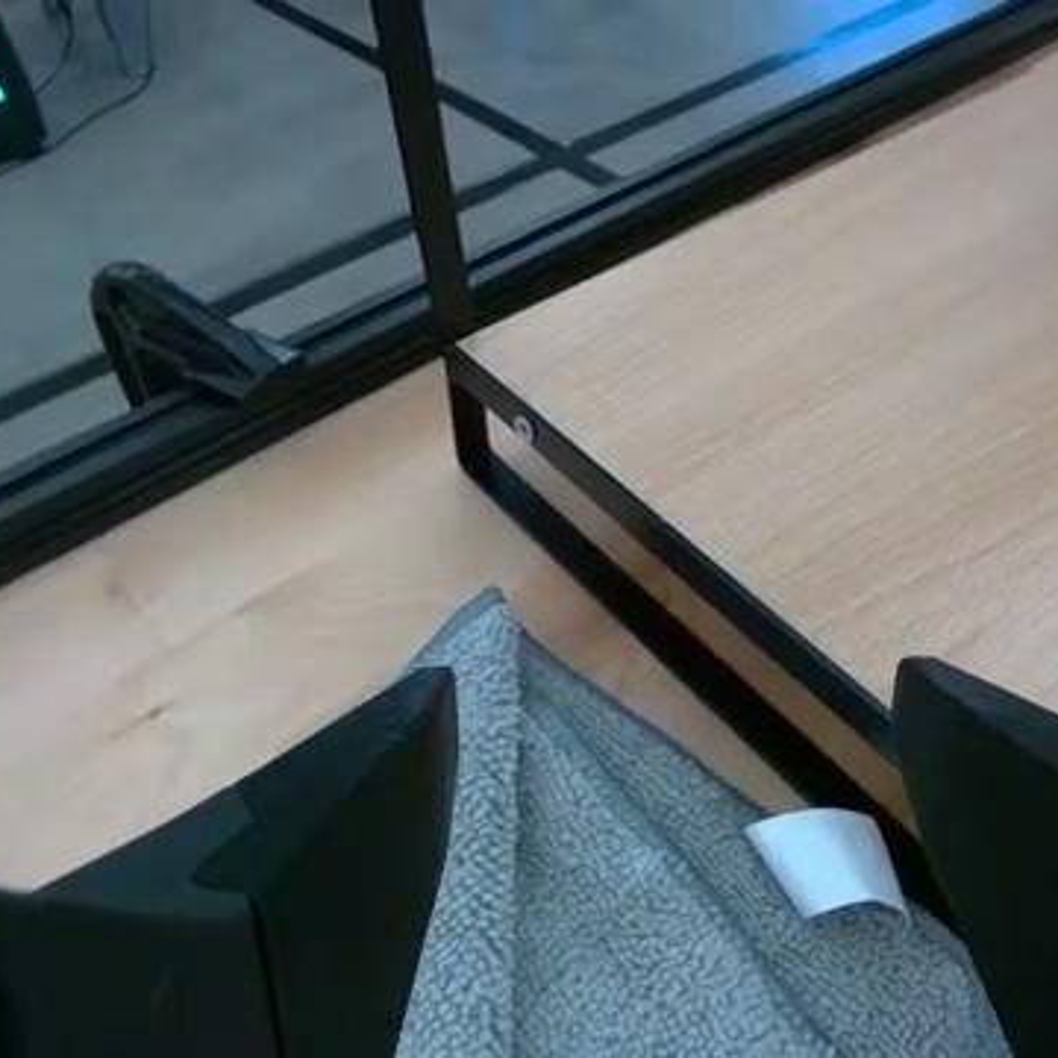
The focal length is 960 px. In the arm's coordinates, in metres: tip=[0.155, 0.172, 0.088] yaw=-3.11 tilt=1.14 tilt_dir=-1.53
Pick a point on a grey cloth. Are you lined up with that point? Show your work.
Grey cloth: at (621, 941)
Where the gripper would land if lowered vertically: (650, 971)
Error right in the image ≈ -0.005 m
Error up in the image ≈ 0.005 m
Image right, in the arm's axes = (cos(yaw), sin(yaw)) = (cos(-3.11), sin(-3.11)) = (-1.000, -0.032)
Image up, in the arm's axes = (-sin(yaw), cos(yaw)) = (0.032, -1.000)
Move = error right × image right + error up × image up = -0.005 × (-1.000, -0.032) + 0.005 × (0.032, -1.000) = (0.005, -0.005) m
Goal = tip + move = (0.155, 0.172) + (0.005, -0.005) = (0.160, 0.167) m
Distance to move = √(0.005² + (-0.005)²) = 0.007 m
Lined up (within 0.02 m)? 0.007 < 0.02, so yes
